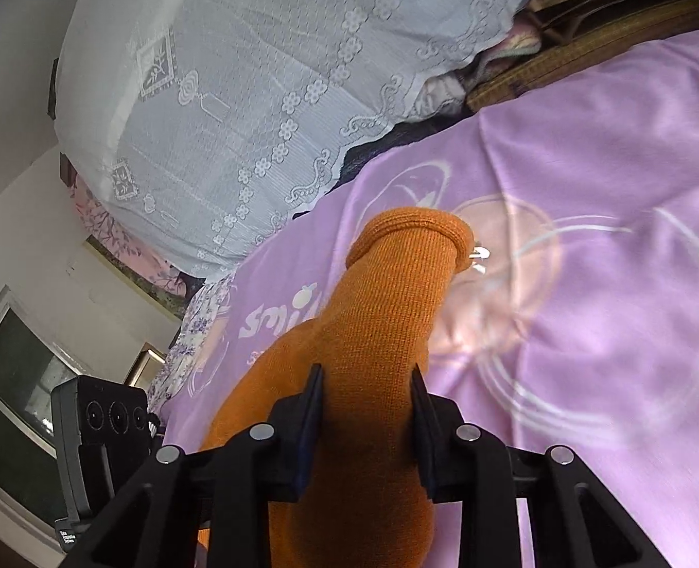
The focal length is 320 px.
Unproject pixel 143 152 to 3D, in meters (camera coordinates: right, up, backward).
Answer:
(-0.595, 0.380, -0.716)

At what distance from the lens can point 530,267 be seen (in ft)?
0.579

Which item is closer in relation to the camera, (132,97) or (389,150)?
(389,150)

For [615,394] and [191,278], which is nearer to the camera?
[615,394]

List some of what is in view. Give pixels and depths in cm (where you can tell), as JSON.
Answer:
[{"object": "white lace cover", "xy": [286, 71]}, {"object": "purple sheet", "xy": [619, 251], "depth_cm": 12.8}]

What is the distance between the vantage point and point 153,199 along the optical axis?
2.771ft

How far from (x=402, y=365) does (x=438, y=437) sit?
30mm

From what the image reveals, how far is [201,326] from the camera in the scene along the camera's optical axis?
0.890 meters

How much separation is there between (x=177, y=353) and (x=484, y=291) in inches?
40.17

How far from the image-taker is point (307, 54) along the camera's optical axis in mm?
466

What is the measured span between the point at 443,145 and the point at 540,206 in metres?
0.180

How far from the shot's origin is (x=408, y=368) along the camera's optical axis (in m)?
0.101

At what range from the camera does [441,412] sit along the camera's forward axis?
87 mm

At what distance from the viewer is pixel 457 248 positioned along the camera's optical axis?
14.5 cm

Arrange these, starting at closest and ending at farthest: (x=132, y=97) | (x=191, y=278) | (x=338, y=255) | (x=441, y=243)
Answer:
(x=441, y=243)
(x=338, y=255)
(x=132, y=97)
(x=191, y=278)

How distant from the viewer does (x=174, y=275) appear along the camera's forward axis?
1412mm

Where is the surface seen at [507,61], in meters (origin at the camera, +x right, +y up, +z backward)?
(0.241, 0.353, -0.360)

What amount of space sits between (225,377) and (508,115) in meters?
0.493
